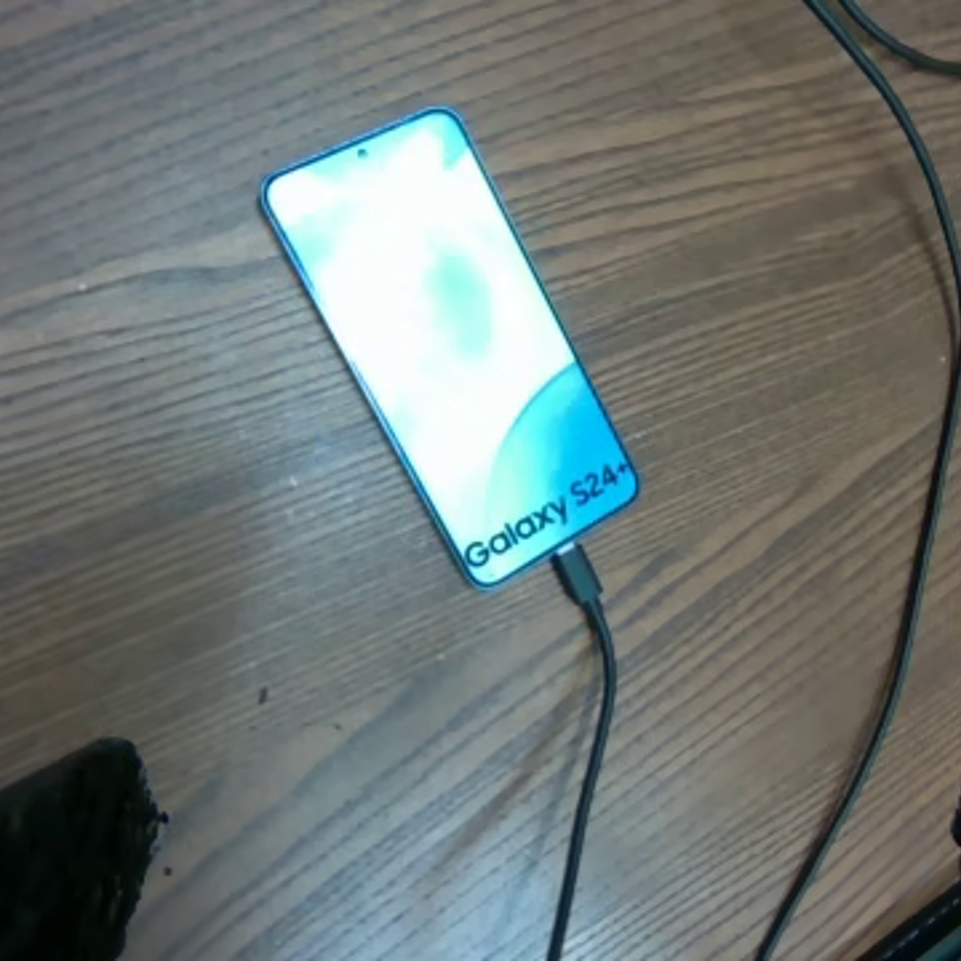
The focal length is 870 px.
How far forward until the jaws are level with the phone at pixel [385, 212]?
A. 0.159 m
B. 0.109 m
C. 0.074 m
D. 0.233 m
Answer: D. 0.233 m
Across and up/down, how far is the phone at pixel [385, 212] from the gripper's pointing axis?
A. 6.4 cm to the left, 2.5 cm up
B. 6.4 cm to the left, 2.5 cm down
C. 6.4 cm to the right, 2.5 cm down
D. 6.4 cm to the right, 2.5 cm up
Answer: A. 6.4 cm to the left, 2.5 cm up
